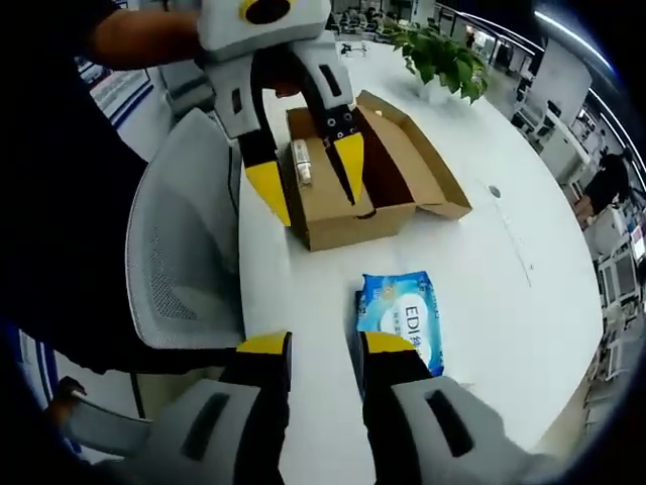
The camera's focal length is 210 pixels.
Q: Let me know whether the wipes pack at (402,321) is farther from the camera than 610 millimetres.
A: No
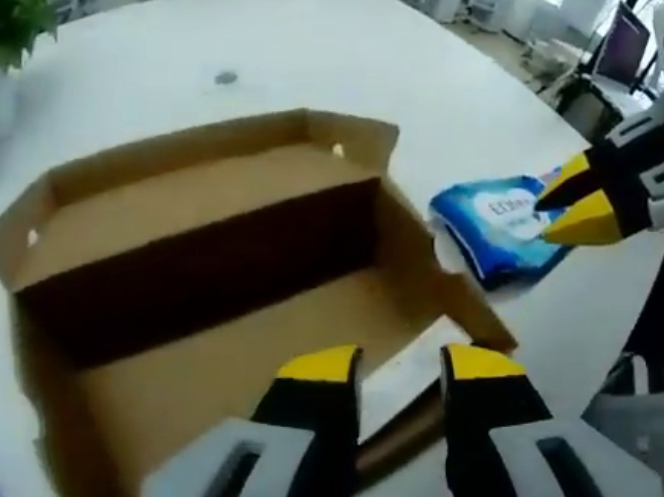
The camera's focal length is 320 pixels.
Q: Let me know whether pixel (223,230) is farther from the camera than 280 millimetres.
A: No
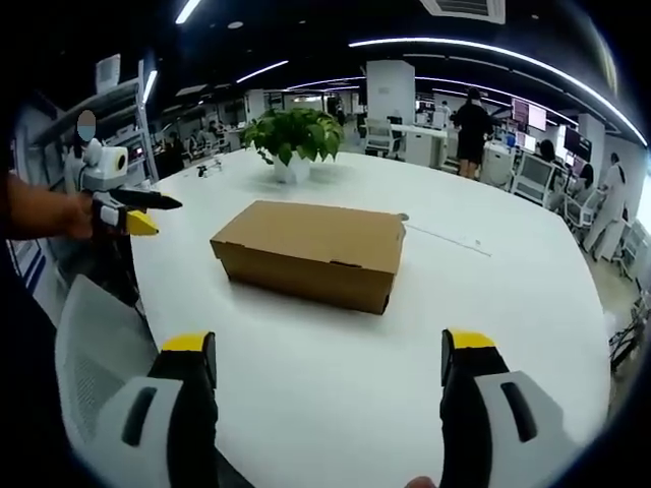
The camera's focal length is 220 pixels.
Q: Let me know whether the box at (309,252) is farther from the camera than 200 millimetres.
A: Yes
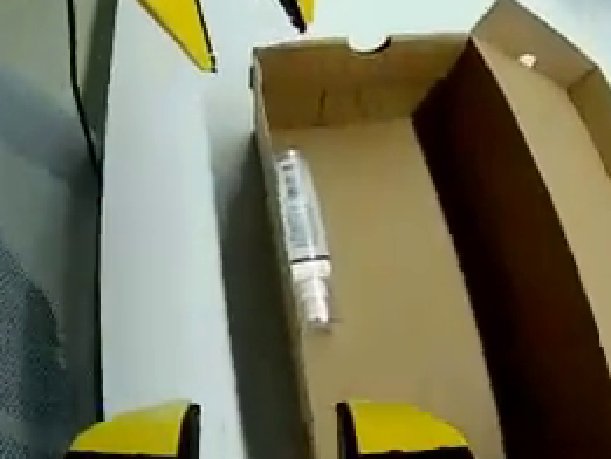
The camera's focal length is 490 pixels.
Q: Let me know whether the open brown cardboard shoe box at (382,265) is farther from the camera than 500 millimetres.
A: No
